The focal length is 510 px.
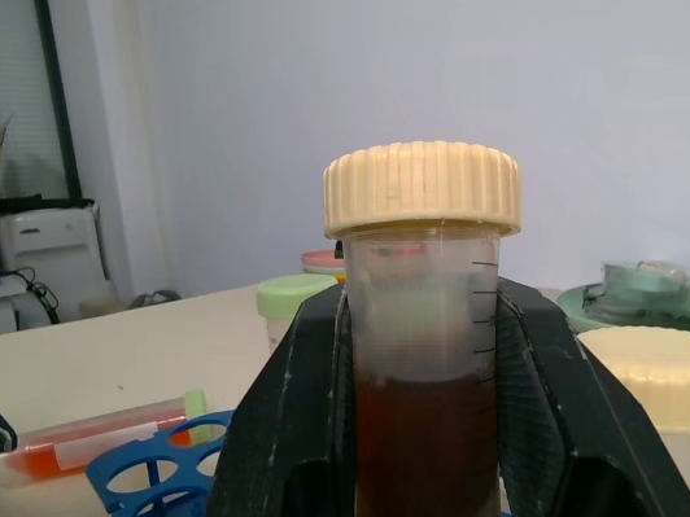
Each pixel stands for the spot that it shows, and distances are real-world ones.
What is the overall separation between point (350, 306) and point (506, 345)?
0.082ft

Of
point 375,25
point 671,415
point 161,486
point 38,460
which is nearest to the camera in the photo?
point 671,415

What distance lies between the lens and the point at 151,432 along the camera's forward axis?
31.2 cm

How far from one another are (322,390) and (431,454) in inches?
0.92

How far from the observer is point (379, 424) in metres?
0.08

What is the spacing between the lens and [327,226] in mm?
84

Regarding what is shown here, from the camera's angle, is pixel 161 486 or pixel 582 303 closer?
pixel 161 486

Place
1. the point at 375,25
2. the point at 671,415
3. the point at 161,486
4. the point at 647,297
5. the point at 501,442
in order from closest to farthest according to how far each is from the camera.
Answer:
the point at 501,442 → the point at 671,415 → the point at 161,486 → the point at 647,297 → the point at 375,25

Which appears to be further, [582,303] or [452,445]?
[582,303]

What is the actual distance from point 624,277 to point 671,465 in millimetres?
464

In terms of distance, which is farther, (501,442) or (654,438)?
(501,442)

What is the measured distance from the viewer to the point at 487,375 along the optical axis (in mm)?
79

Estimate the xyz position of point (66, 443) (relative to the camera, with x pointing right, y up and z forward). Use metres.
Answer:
(-0.161, -0.108, 0.300)

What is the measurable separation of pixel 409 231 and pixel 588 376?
0.102 ft

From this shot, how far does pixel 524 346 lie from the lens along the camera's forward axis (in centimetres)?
7.0

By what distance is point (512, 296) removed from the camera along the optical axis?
81 mm

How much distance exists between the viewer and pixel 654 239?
22.18 inches

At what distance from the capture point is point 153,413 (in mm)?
318

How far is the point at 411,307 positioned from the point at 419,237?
10mm

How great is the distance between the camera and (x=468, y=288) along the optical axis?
0.08 meters

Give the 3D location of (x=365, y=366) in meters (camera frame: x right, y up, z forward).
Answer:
(0.003, -0.017, 0.080)

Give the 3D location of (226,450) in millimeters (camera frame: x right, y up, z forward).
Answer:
(-14, -23, 62)
